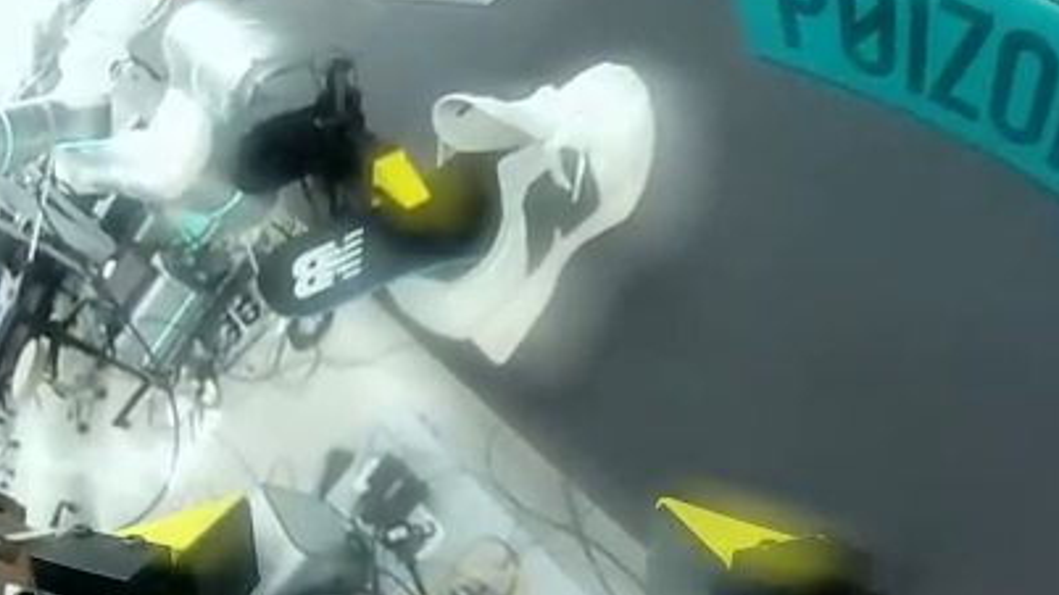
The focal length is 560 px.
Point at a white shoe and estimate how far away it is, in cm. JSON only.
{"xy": [578, 140], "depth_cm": 39.9}
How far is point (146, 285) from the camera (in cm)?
191.2
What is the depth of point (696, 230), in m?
0.40
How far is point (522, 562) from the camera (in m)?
0.99
